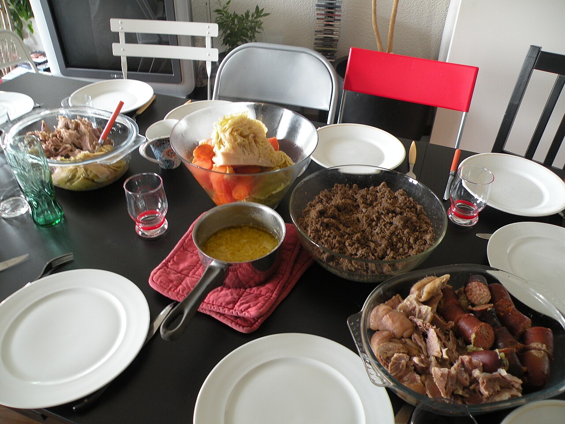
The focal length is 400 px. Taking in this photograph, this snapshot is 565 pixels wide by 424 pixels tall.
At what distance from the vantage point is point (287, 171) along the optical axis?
34.0 inches

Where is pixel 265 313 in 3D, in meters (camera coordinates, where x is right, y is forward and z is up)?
(-0.03, 0.71, -0.18)

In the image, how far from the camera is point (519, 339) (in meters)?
0.61

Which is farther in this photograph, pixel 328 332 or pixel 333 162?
pixel 333 162

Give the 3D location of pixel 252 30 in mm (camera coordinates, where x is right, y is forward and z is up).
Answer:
(-185, 2430, 1109)

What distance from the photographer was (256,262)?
2.27 ft

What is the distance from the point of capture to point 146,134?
1.12 m

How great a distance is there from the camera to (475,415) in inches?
23.0

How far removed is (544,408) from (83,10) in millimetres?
2642

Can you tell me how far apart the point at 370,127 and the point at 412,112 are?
3.10 feet

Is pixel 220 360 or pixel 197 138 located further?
pixel 197 138

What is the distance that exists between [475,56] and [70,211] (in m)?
1.99

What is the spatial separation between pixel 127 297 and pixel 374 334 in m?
0.44

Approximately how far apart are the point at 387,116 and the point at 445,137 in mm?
500

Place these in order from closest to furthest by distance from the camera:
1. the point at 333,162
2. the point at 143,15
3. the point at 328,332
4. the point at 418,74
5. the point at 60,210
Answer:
1. the point at 328,332
2. the point at 60,210
3. the point at 333,162
4. the point at 418,74
5. the point at 143,15

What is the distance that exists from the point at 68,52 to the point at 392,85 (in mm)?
1982

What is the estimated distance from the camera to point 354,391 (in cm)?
59

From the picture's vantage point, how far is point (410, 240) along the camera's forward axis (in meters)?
0.76

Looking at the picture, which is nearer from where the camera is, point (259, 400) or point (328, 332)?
point (259, 400)

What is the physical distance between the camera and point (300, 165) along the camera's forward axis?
35.3 inches

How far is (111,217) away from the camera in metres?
0.93

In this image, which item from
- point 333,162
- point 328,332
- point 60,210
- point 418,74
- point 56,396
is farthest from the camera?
point 418,74

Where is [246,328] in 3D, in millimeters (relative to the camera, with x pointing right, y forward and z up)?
(-61, 678, -199)
